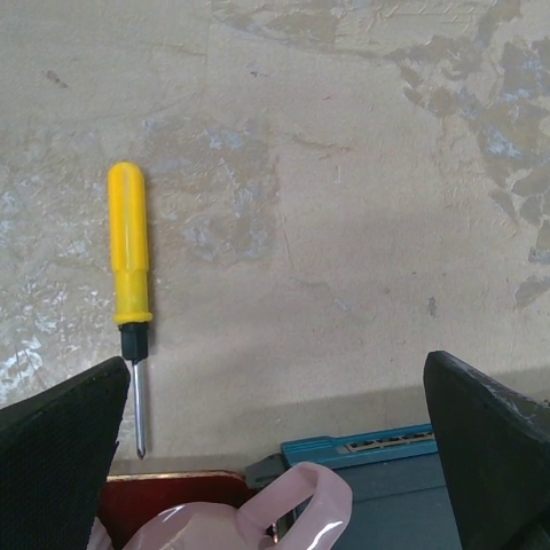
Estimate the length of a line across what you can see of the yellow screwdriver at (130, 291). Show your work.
Actual size ≈ 14.9 cm
Endpoints: (124, 163), (140, 458)
Size in the image = √((140 - 124)² + (458 - 163)²) = 295 px
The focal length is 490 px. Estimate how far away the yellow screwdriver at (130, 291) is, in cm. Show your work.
Distance = focal length · actual size / size in the image = 490 · 14.9 / 295 = 24.7 cm
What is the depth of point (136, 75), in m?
0.265
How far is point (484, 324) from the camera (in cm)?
28.7
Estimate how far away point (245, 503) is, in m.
0.226
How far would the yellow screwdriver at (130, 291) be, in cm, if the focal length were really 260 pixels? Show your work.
Distance = focal length · actual size / size in the image = 260 · 14.9 / 295 = 13.1 cm
